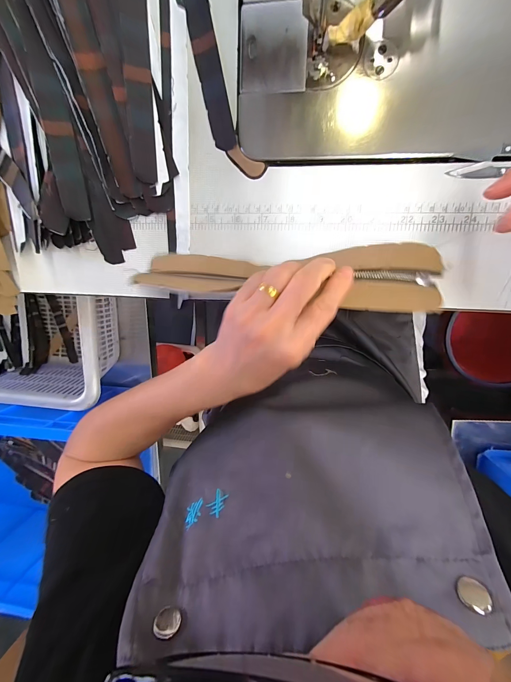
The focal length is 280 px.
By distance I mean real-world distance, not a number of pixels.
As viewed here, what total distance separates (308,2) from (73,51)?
0.626ft

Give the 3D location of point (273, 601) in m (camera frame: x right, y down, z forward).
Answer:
(0.009, 0.138, 0.147)

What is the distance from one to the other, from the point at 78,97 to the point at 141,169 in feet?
0.242

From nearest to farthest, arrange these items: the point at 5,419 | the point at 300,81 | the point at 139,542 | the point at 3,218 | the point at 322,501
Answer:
the point at 322,501 → the point at 139,542 → the point at 300,81 → the point at 3,218 → the point at 5,419

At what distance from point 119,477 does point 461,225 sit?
0.376 meters

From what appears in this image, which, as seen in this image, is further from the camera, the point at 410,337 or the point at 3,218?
the point at 410,337

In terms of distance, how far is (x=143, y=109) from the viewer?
0.241 meters

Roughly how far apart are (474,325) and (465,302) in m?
0.840

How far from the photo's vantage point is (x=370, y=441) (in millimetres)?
205

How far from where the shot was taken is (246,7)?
22.9cm

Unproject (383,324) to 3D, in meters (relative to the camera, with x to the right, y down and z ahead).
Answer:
(0.194, -0.025, 0.421)

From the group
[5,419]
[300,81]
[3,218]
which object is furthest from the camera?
[5,419]

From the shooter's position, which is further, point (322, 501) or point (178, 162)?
point (178, 162)

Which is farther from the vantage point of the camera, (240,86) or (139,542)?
(240,86)

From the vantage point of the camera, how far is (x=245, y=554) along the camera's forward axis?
6.72 inches

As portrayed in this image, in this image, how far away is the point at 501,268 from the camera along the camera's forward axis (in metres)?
0.239

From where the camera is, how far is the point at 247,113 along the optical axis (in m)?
0.243

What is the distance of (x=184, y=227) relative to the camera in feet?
0.879

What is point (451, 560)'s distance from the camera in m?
0.162

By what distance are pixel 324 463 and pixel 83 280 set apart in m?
0.291

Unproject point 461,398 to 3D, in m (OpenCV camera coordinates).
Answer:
(0.713, 0.200, 0.961)

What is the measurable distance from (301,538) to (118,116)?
353 millimetres

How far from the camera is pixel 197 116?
248 mm
